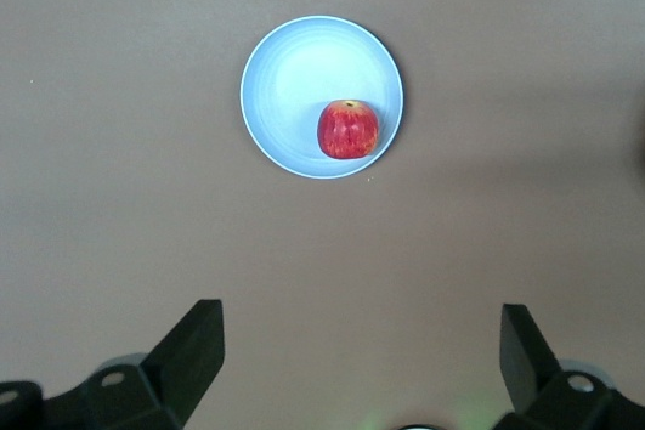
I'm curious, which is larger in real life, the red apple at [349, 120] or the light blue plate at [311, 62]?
The light blue plate

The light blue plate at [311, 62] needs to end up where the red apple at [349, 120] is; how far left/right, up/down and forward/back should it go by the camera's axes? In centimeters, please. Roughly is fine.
5 cm to the right; 8 cm down; 4 cm back

